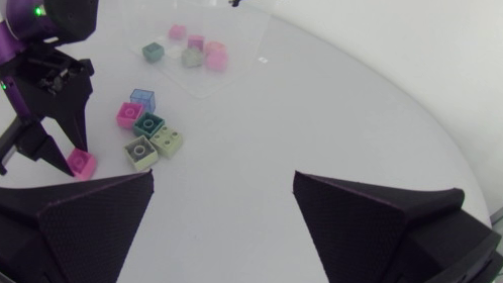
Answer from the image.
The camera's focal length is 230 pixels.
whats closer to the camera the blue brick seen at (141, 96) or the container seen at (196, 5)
Should be the container.
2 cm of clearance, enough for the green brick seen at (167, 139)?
No.
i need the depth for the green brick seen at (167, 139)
Depth: 27.4 cm.
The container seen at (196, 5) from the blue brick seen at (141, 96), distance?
About 15.0 cm.
